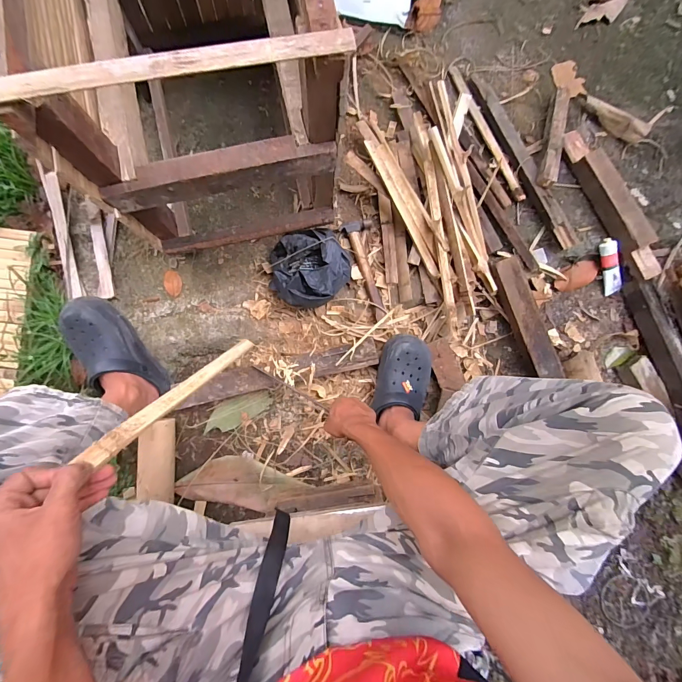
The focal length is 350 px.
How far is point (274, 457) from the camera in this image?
807 mm

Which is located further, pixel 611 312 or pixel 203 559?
pixel 611 312

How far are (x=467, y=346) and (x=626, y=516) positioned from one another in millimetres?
492

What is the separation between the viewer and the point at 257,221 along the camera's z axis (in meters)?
0.808

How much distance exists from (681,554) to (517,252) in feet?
2.763

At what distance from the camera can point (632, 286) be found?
2.772 ft

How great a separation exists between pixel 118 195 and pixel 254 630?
1.966ft

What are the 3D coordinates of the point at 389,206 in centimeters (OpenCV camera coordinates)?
(11.1, -31.0, 80.0)

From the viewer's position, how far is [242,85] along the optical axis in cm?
84.6

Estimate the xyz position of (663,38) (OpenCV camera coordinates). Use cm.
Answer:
(83.2, -78.0, 89.5)

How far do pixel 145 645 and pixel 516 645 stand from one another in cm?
34.0

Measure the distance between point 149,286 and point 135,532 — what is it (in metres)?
0.553

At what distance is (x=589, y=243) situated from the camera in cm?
84.3

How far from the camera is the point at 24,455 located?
1.315 feet

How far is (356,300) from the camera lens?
2.650ft

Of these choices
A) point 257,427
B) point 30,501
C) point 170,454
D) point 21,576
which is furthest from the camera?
point 257,427

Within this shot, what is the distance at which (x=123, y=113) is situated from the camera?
1.737 feet

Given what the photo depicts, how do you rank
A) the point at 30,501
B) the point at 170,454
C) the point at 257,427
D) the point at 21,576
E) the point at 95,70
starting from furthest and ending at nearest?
1. the point at 257,427
2. the point at 170,454
3. the point at 95,70
4. the point at 30,501
5. the point at 21,576

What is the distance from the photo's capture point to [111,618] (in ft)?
1.094

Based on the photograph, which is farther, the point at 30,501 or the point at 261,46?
the point at 261,46

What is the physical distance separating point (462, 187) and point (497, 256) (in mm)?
184

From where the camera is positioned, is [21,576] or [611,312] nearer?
[21,576]

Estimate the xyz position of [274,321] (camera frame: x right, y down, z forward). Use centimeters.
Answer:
(-15.1, -4.4, 79.4)
